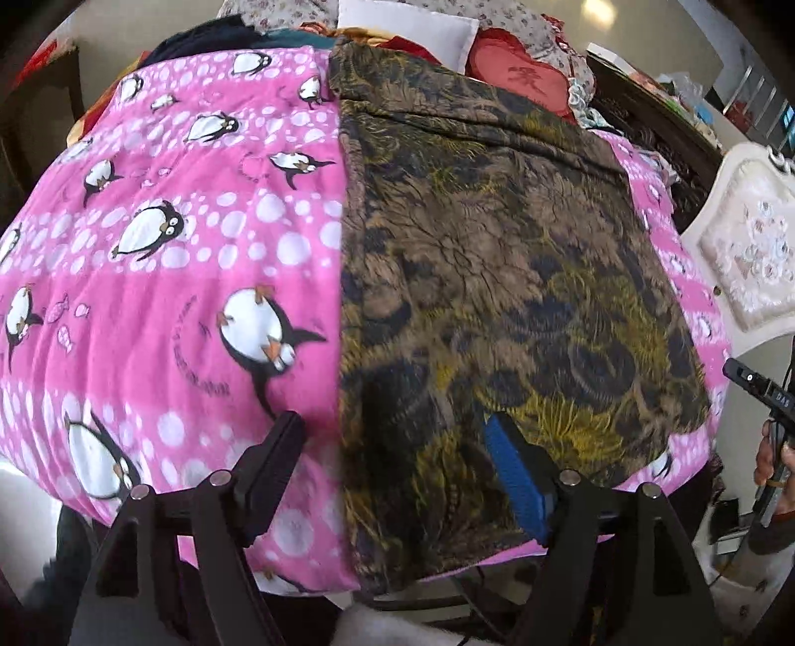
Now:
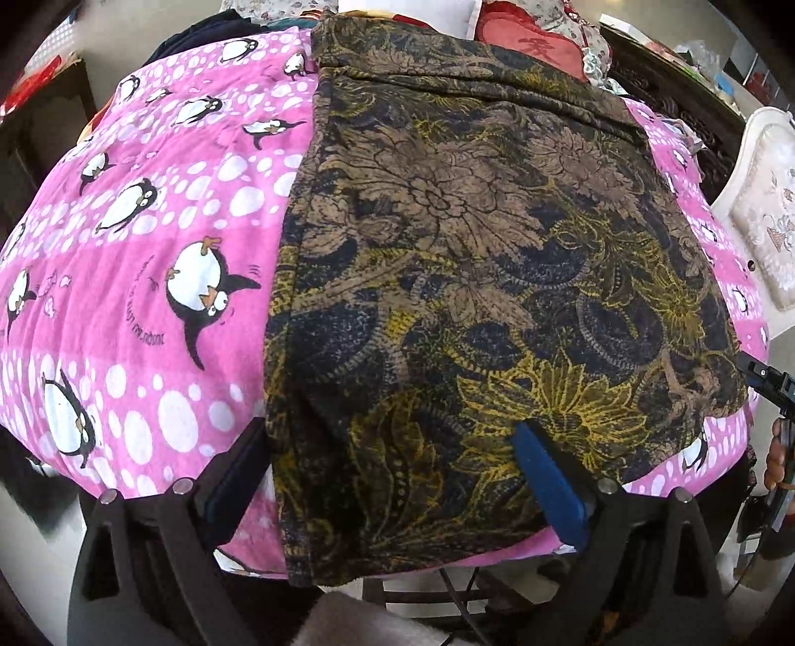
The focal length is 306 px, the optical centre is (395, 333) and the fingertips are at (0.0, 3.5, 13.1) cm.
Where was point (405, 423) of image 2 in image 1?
[452, 454]
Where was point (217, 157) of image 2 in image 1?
[247, 190]
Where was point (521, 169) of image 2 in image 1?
[522, 220]
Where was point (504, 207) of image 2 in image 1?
[510, 262]
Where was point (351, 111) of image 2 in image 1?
[379, 157]
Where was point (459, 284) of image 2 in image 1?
[483, 338]
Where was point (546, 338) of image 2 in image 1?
[546, 379]
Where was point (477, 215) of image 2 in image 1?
[492, 271]
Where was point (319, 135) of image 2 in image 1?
[360, 187]
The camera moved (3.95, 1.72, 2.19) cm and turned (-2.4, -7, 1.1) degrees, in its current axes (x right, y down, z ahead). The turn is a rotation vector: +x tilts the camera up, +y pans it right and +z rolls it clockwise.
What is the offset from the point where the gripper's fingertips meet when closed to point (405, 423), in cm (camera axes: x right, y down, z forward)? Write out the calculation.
Match in image 1: (452, 454)
Lens distortion: small
With the camera's turn undone = (452, 454) rotated by (2.4, 7, -1.1) degrees = (493, 441)
Parallax in x = 493 − 405 = 88 px
Pixels from centre = 493 − 395 = 98 px
Depth = (focal length × move right − pixels from centre × move ahead) ÷ parallax = (306 × 3.95 − 98 × 2.19) ÷ 88 = (1208.7 − 214.62) ÷ 88 = 994.08 ÷ 88 = 11.3 cm
Right of the camera = (x − centre x) × depth ÷ focal length = (405 − 395) × 11.3 ÷ 306 = 0.4 cm
Down from the camera = (y − centre y) × depth ÷ focal length = (423 − 333) × 11.3 ÷ 306 = 3.3 cm
Offset = (right, down, depth) − fingertips = (0.4, 3.3, 11.3) − (0.0, 3.5, 13.1) = (0.4, -0.2, -1.8) cm
Between the fingers? yes
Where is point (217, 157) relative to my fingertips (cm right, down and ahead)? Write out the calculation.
Match in image 1: (247, 190)
Lens distortion: too large to triangulate
Depth ≈ 14.8 cm
Right of the camera ≈ -11.5 cm
Down from the camera ≈ -11.3 cm
Offset = (right, down, depth) − fingertips = (-11.5, -11.3, 14.8) − (0.0, 3.5, 13.1) = (-11.5, -14.8, 1.7) cm
Between the fingers? no
